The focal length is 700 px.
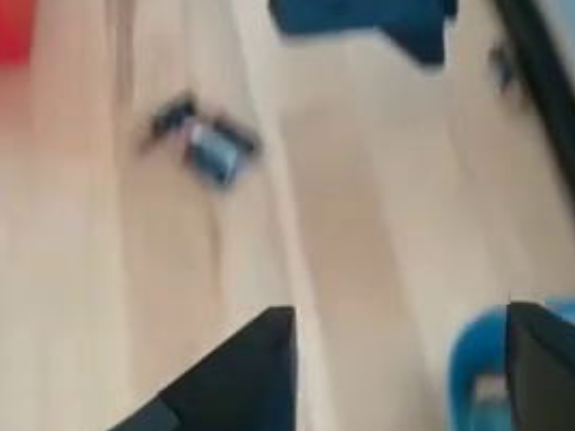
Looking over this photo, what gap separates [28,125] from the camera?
1.337ft

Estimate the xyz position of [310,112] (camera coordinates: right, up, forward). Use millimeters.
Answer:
(14, 59, 397)

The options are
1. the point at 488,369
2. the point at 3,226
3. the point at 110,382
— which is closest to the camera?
the point at 488,369

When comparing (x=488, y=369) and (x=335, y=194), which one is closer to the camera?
(x=488, y=369)

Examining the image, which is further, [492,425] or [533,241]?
[533,241]

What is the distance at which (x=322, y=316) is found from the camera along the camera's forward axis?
1.124ft

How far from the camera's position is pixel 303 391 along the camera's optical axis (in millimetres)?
327

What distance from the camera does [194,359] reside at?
338 mm

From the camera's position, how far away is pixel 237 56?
1.374 ft

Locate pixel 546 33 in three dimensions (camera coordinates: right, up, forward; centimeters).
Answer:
(15.2, 10.7, 39.4)

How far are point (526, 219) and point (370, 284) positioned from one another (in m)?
0.09

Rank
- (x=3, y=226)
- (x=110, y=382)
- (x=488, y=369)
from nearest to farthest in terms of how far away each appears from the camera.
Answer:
(x=488, y=369), (x=110, y=382), (x=3, y=226)

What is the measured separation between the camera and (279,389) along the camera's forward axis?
8.4cm

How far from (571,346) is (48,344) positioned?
1.008ft

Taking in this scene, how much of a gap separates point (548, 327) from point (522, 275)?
264 millimetres

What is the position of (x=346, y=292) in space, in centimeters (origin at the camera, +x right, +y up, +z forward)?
(3.0, -3.9, 34.7)

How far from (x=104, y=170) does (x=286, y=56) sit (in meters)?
0.13

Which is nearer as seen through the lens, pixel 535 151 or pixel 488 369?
pixel 488 369

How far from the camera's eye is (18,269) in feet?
1.20

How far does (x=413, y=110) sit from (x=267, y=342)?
323 millimetres

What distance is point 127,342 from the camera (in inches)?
13.56

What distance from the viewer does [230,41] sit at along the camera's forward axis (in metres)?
0.42

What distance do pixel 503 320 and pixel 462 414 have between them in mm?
50
